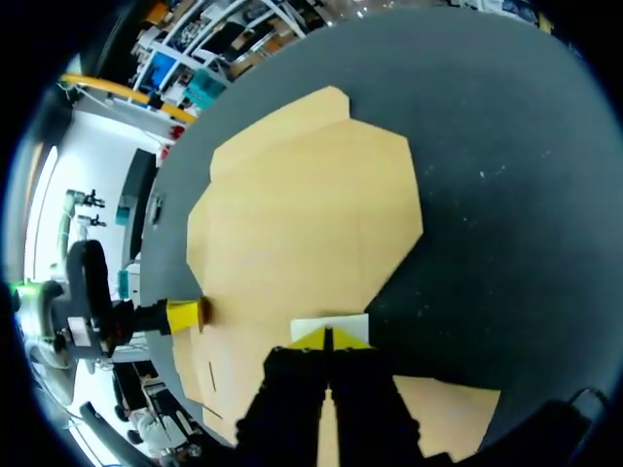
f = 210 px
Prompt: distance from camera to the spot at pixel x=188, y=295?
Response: about 9.0 in

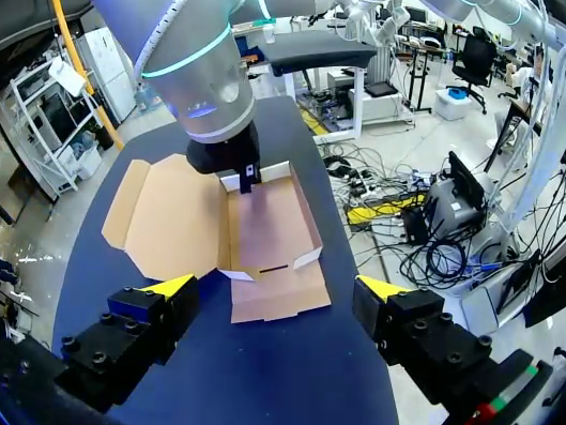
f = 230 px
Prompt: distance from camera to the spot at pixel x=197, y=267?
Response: about 11.6 in

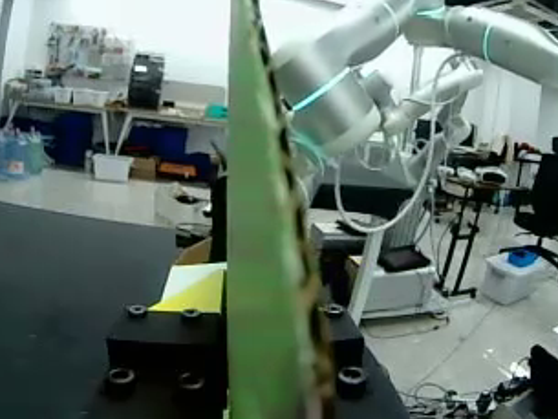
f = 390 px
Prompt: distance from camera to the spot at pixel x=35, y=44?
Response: about 152.0 in

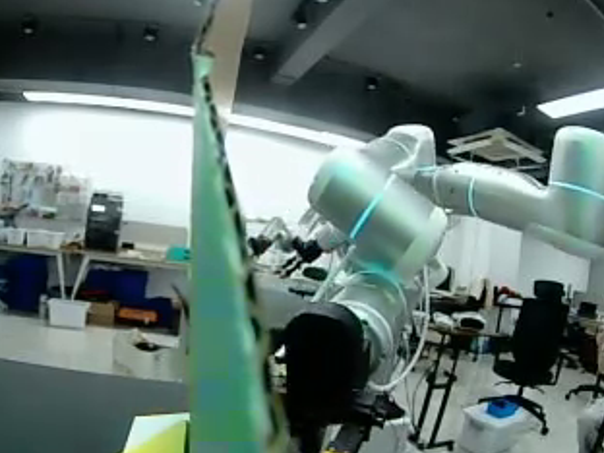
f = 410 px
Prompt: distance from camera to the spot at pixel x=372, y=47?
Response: about 164.0 in

